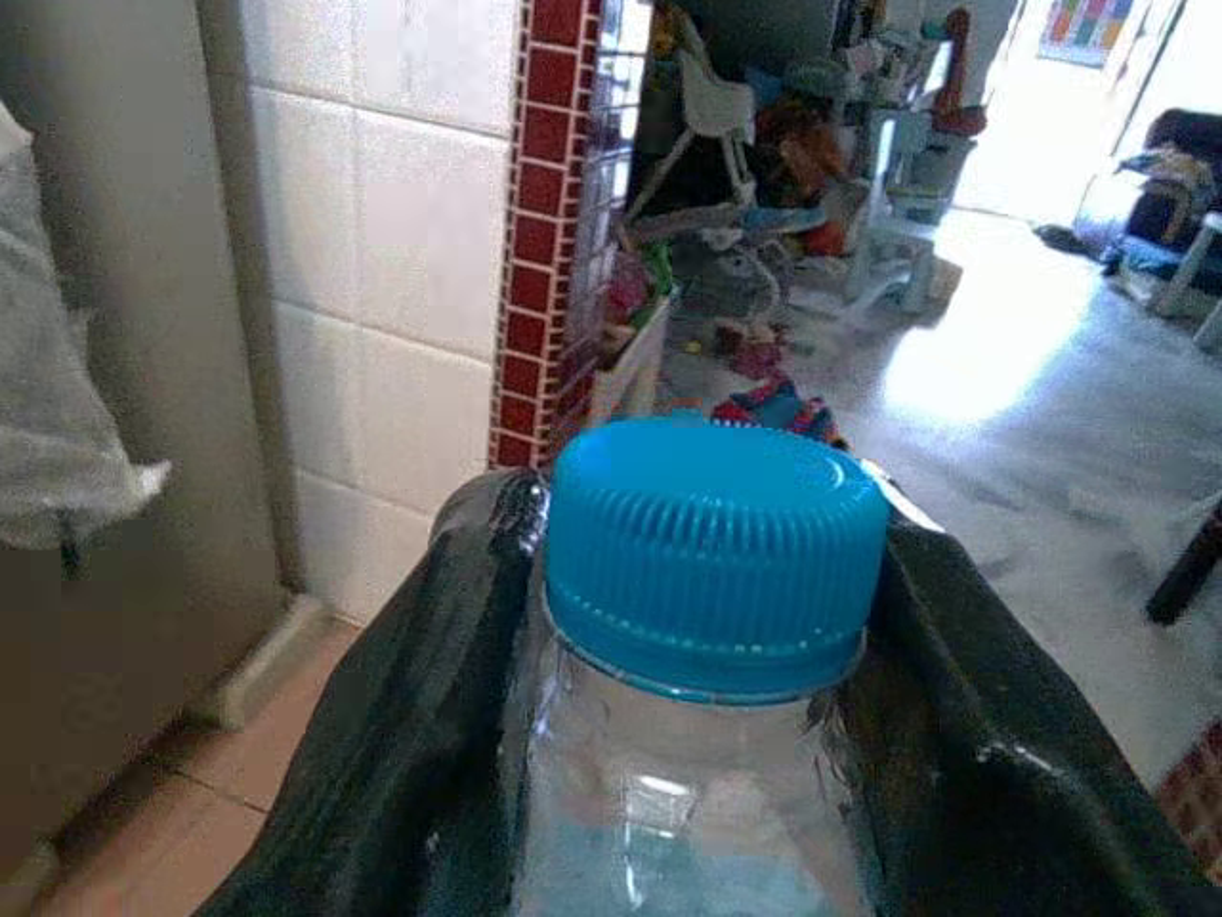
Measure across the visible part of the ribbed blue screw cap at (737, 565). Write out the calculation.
Physical size ≈ 2.9 cm
Opposite edges: (549, 538), (874, 585)
Size in the image = √((874 - 549)² + (585 - 538)²) = 328 px
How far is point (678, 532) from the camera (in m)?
0.061
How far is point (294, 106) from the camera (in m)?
0.761
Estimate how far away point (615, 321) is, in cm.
107.7
